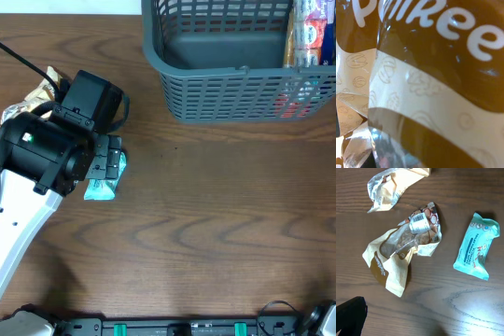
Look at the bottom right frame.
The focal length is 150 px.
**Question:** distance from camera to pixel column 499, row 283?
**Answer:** about 302 millimeters

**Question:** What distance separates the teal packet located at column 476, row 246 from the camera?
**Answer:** about 270 millimeters

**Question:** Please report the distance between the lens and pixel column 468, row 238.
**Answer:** about 285 millimeters

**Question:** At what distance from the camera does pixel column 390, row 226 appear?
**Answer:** about 385 millimeters

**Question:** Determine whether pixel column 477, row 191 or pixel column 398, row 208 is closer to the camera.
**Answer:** pixel column 477, row 191

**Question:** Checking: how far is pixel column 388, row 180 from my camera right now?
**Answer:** about 338 millimeters

